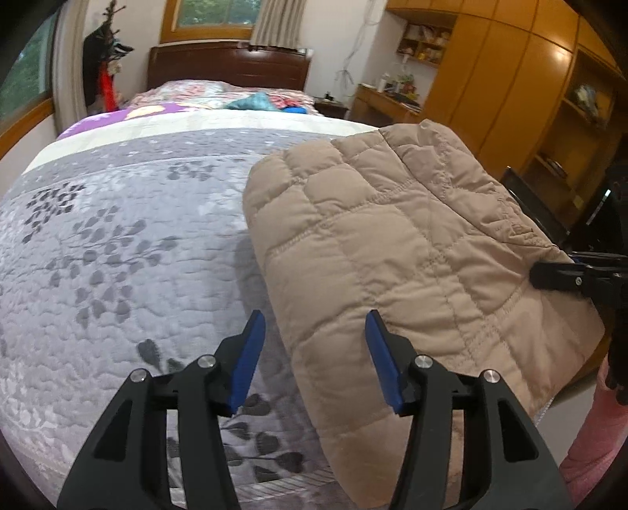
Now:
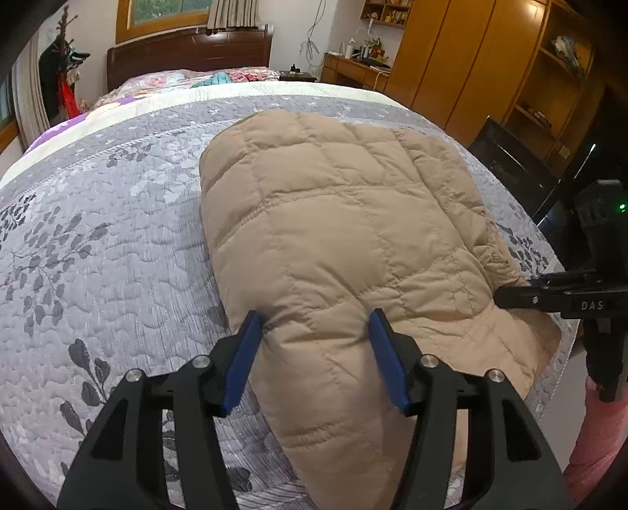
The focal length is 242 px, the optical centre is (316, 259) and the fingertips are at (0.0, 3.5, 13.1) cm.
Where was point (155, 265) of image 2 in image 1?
[231, 284]
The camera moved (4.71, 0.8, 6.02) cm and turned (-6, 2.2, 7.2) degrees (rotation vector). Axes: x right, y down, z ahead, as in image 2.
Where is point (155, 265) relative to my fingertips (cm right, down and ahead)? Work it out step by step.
Match in image 1: (231, 284)
Lens distortion: too large to triangulate
Estimated depth: about 17.9 cm
Right of the camera: about -14.3 cm
Down from the camera: about 0.5 cm
Offset = (right, down, depth) - fingertips = (-14.3, 0.5, 17.9) - (0.0, 3.5, 13.1) = (-14.3, -3.0, 4.8) cm
Would the fingertips close on that exact spot? no
